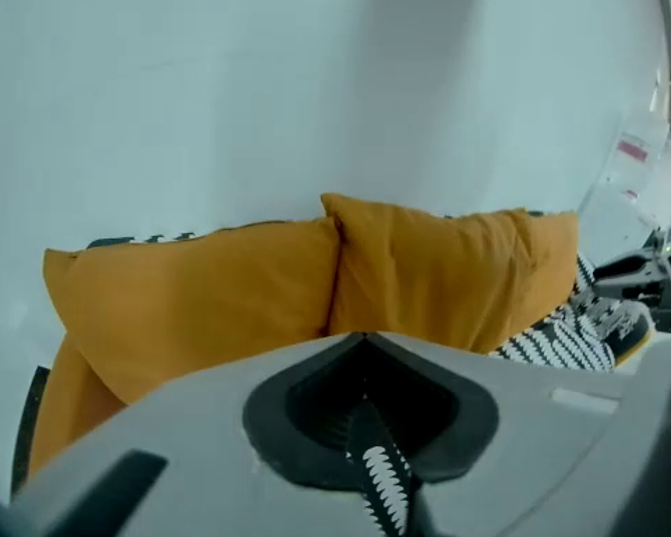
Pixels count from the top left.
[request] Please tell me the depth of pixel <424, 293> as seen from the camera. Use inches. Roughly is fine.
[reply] 12 in
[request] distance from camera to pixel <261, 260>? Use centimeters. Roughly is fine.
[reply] 27 cm
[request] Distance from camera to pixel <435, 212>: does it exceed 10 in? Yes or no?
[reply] yes
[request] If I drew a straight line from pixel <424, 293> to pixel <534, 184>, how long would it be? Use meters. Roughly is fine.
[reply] 0.65 m
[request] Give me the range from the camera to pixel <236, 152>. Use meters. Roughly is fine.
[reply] 0.30 m
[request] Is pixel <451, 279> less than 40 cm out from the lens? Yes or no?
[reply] yes
